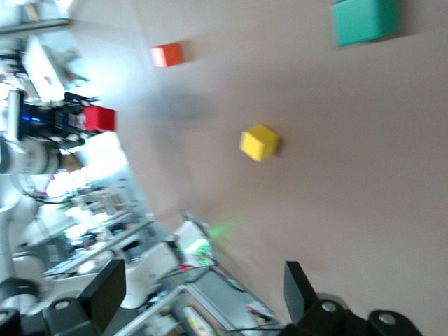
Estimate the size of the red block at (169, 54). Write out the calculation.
True span ~ 7.4 cm
Endpoints: (153, 58), (181, 52)
Span in the image = sqrt((181 - 153)**2 + (58 - 52)**2) = 29 px
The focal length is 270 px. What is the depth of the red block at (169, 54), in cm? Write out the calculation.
Distance from the camera = focal length * true span / span in the image = 270 * 7.4 / 29 = 68.9 cm
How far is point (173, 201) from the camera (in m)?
1.244
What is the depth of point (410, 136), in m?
0.358
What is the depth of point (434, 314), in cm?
45.0
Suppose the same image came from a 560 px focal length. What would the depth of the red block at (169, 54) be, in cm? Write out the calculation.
Distance from the camera = focal length * true span / span in the image = 560 * 7.4 / 29 = 142.9 cm
